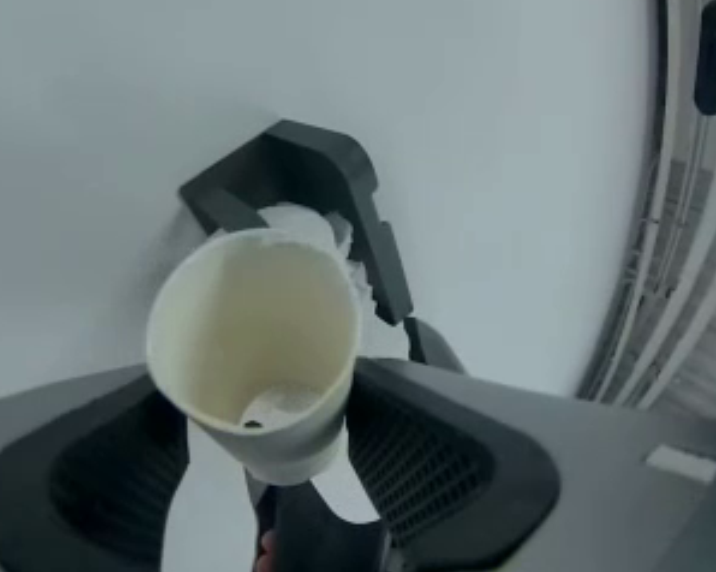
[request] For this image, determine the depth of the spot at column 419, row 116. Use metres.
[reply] 0.368
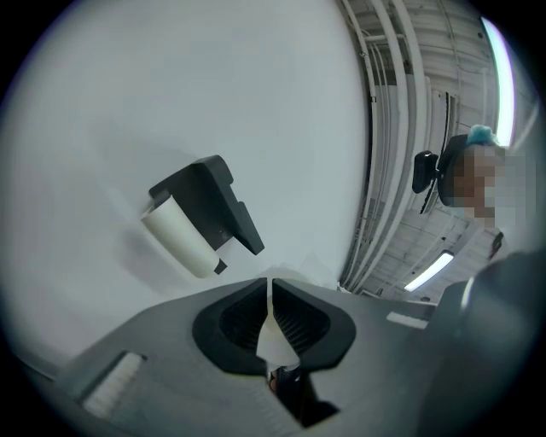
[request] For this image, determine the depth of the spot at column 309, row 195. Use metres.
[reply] 0.500
